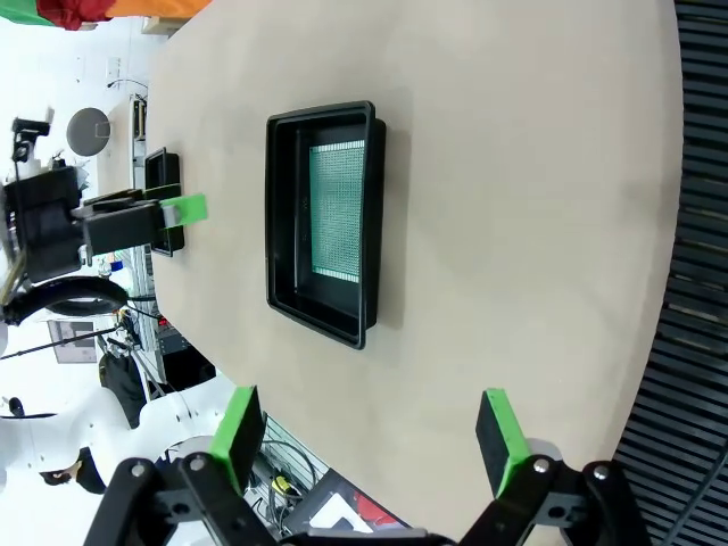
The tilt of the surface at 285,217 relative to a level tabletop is 80 deg.
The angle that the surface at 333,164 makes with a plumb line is 89 deg.
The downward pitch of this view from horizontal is 42 deg.
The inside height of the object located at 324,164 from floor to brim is 3.0 centimeters.
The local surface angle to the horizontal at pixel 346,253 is 3 deg.
